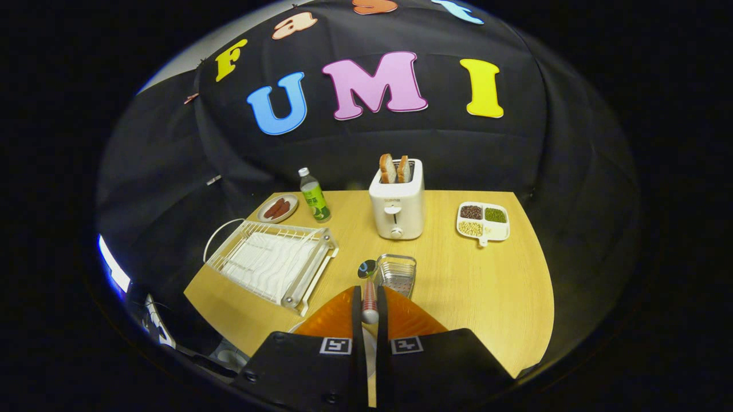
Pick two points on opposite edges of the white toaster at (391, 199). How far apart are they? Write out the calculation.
Actual size: about 11.8 cm
Edges: (371, 200), (423, 198)
Size in pixels = sqrt((423 - 371)^2 + (200 - 198)^2) = 52 px
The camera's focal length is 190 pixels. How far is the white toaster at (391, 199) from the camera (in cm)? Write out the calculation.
Depth = focal length * actual size / size in pixels = 190 * 11.8 / 52 = 43.1 cm
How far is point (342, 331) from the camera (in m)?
0.078
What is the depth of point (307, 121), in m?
0.655
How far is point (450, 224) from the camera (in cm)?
50.2
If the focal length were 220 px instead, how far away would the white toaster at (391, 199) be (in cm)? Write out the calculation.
Depth = focal length * actual size / size in pixels = 220 * 11.8 / 52 = 49.9 cm
